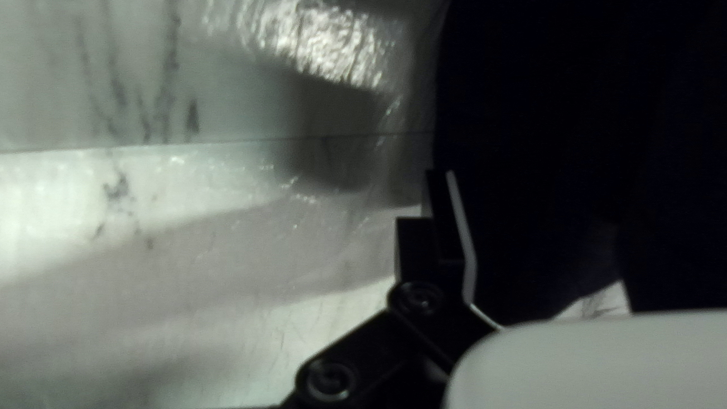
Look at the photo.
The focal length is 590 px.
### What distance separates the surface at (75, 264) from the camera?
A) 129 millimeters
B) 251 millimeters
A

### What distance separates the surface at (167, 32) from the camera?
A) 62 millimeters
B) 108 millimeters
B

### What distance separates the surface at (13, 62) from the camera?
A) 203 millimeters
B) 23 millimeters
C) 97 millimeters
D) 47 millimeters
C

